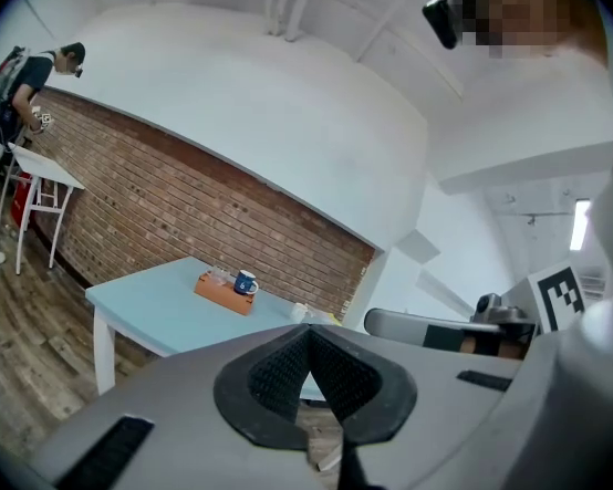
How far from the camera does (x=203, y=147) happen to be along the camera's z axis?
2.882 feet

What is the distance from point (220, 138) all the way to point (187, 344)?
1091 millimetres

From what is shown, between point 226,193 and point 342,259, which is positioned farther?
point 342,259

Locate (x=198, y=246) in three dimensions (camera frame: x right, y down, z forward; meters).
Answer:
(-0.707, 0.007, 0.987)

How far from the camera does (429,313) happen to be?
1.623 meters

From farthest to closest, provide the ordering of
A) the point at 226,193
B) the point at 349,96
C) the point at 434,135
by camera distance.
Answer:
the point at 434,135
the point at 349,96
the point at 226,193

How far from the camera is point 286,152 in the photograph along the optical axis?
3.253 ft

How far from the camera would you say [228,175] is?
102.4 centimetres

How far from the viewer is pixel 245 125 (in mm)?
911

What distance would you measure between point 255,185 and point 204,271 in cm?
64.3

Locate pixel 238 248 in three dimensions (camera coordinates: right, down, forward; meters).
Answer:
(-0.451, 0.022, 1.062)

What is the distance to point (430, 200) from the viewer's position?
110.0cm

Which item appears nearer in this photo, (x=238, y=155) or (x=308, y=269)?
(x=238, y=155)

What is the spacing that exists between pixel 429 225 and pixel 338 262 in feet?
2.499

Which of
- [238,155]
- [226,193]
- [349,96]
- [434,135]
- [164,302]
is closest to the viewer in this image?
[164,302]

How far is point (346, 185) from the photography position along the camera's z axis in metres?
1.116

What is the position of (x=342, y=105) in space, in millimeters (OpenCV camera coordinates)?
(288, -1118, 1097)

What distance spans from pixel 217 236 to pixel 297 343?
3.607ft

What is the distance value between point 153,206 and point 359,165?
1.485 metres

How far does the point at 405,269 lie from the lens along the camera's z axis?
121.7 centimetres

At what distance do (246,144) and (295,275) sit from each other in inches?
36.97

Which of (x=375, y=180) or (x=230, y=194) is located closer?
(x=230, y=194)

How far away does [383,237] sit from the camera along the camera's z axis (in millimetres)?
1209
